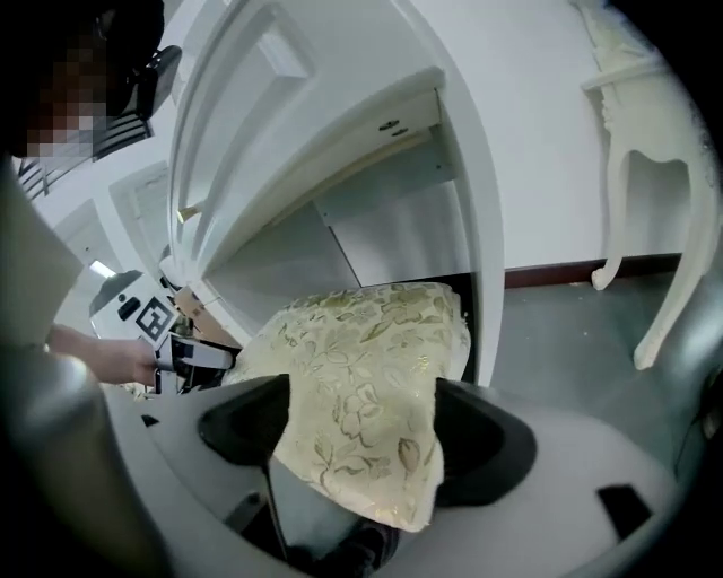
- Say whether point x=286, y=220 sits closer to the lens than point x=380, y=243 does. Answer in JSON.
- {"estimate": true}
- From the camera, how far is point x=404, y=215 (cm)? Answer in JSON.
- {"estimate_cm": 62.9}
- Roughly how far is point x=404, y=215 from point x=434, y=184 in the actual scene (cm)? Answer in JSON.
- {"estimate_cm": 16.2}
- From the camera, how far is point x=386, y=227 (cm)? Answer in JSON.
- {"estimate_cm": 69.9}
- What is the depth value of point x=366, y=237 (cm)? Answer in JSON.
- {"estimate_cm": 77.4}
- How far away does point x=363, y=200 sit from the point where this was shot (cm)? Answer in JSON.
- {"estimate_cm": 64.7}
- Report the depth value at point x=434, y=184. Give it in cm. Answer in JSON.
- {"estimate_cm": 50.3}
